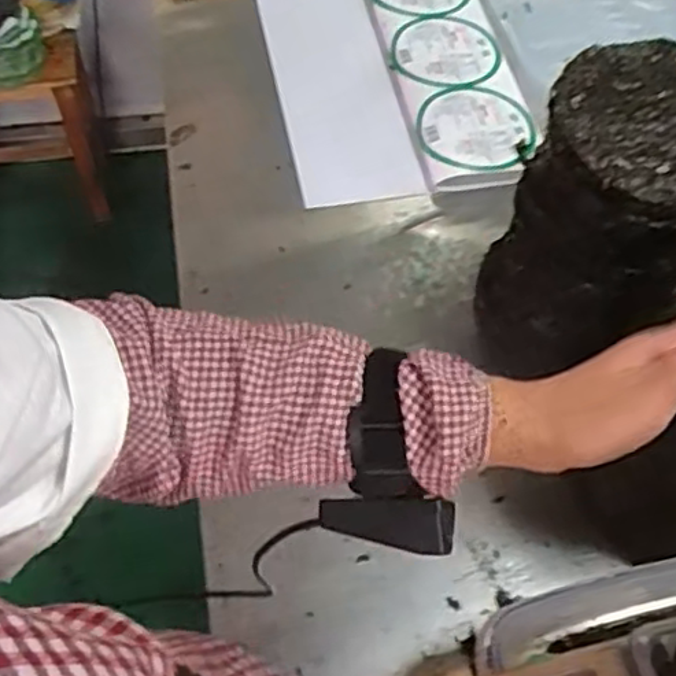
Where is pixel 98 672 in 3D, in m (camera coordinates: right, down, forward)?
(-0.094, 0.130, 0.314)

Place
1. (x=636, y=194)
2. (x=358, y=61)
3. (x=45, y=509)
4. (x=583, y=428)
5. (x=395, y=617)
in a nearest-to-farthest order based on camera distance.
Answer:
(x=45, y=509), (x=583, y=428), (x=636, y=194), (x=395, y=617), (x=358, y=61)

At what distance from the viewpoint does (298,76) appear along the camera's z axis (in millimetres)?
1260

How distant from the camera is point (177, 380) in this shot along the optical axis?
0.408 meters

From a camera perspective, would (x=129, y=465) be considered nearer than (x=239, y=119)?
Yes

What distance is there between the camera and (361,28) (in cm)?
122.3

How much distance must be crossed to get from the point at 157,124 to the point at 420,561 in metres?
1.398

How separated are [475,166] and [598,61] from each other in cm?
31.5

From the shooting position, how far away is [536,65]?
51.98 inches

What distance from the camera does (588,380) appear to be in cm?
40.6

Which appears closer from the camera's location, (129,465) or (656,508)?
(129,465)

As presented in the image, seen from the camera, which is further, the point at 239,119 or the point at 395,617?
the point at 239,119

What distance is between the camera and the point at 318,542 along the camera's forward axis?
79.8 cm

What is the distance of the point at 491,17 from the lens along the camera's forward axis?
4.197 ft

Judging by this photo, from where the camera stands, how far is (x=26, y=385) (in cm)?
32.5

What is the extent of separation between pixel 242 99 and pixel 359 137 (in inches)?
7.61

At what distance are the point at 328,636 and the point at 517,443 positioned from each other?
1.434 feet

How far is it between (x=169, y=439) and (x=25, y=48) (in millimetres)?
1266

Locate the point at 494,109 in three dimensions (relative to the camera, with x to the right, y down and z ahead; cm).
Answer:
(22.3, -32.7, 112.4)

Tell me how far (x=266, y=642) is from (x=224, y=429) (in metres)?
0.422

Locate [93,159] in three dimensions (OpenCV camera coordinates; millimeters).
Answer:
(-583, -426, 1854)

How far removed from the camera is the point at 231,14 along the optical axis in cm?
129.4

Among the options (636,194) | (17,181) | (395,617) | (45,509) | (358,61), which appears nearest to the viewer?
(45,509)
